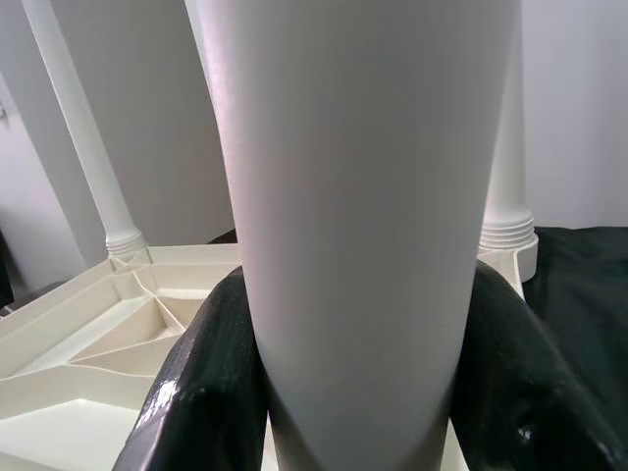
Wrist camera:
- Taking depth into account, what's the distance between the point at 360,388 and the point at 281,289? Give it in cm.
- 1.8 cm
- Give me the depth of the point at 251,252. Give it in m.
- 0.057 m
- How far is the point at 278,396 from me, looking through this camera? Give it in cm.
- 6.4 cm
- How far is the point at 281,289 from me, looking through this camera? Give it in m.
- 0.055 m
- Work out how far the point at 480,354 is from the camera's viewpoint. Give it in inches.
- 2.3 in
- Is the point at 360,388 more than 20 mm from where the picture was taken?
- yep
